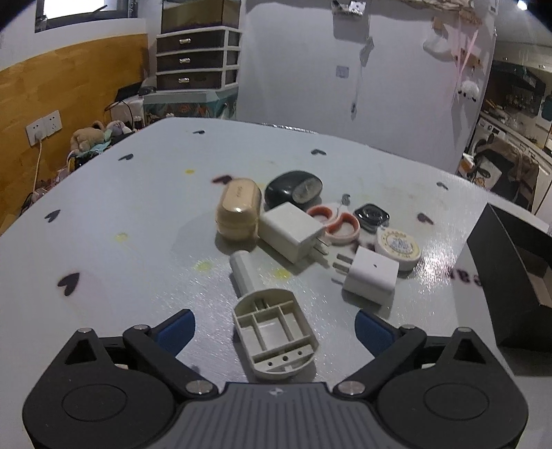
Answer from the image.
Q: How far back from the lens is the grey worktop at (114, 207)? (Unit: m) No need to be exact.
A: 0.28 m.
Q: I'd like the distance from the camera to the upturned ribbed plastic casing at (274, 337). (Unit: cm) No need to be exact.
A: 17 cm.
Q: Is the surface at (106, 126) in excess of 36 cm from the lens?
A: Yes.
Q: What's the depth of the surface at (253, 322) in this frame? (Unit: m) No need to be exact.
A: 0.17 m.
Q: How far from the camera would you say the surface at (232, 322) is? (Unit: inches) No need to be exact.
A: 7 in.
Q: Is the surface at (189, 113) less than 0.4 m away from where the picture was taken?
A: No.
